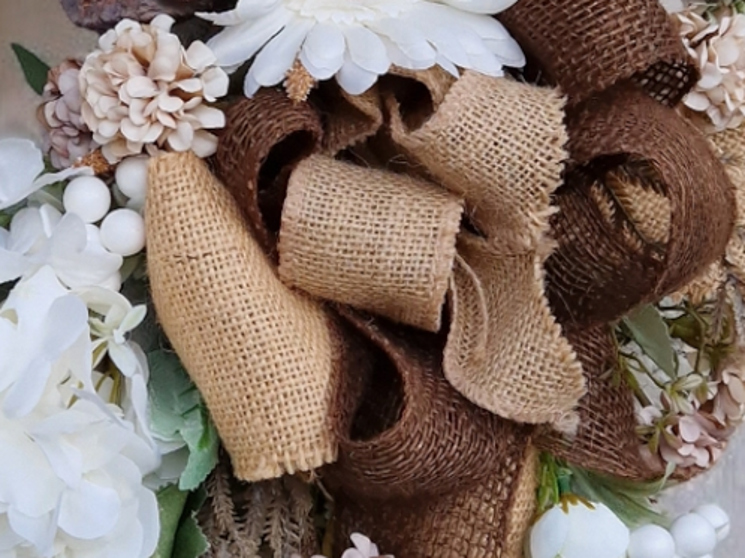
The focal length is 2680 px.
Test: the tan burlap ribbon located at (474, 256) width greater than 70 mm? Write 1 for yes and 0 for no. 1
Give the depth of the tan burlap ribbon located at (474, 256) relative to the camera. In mm, please. Approximately 734 mm.
